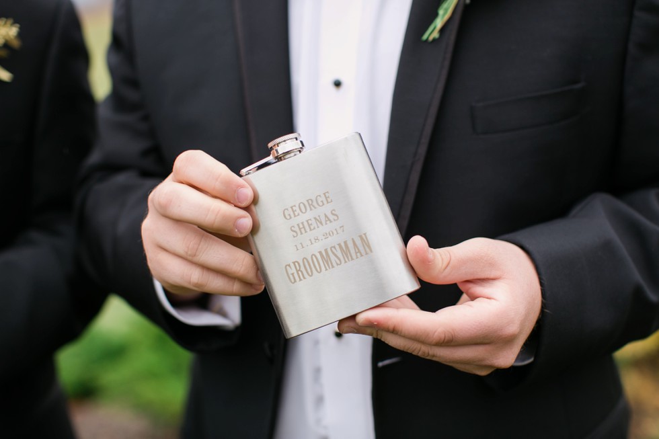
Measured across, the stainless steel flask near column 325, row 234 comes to 8.6 cm.
